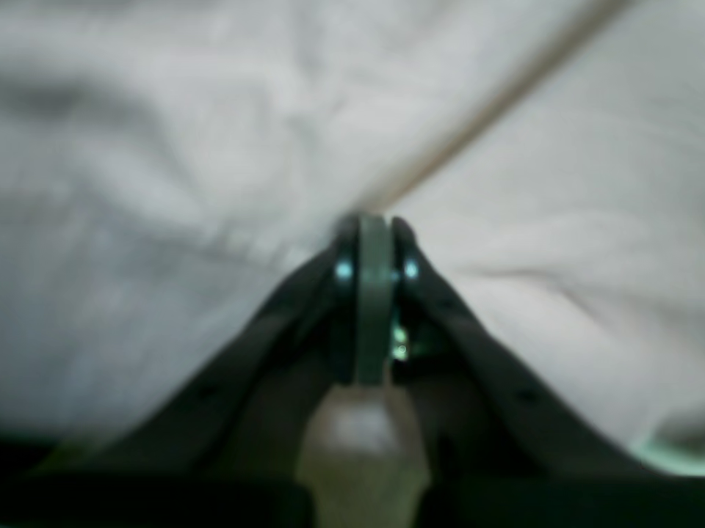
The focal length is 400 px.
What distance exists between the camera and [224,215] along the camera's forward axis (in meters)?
0.13

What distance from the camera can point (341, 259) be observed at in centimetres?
9.8

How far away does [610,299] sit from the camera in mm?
127

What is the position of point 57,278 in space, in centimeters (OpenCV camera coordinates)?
(-9.8, 0.5, 13.5)

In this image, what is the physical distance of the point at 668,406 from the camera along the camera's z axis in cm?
13.1

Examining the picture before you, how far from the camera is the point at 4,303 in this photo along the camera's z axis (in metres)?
0.14

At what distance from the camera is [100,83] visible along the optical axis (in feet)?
0.41

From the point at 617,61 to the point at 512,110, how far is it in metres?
0.03

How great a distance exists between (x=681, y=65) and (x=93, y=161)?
184 millimetres

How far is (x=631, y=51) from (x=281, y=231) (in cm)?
12.0

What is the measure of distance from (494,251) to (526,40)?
64 mm

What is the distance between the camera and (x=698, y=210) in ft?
0.40

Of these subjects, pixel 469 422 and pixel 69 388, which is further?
pixel 69 388

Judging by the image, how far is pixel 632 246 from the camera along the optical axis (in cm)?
12.5

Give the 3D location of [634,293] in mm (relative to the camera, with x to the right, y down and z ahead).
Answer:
(92, 10, 127)

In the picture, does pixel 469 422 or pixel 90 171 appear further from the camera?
pixel 90 171

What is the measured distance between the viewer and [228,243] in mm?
130

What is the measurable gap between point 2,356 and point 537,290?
0.604 feet

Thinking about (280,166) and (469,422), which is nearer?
(469,422)

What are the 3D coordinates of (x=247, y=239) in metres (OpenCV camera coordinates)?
(-0.034, -0.008, 0.130)

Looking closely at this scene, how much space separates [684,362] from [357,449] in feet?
0.38
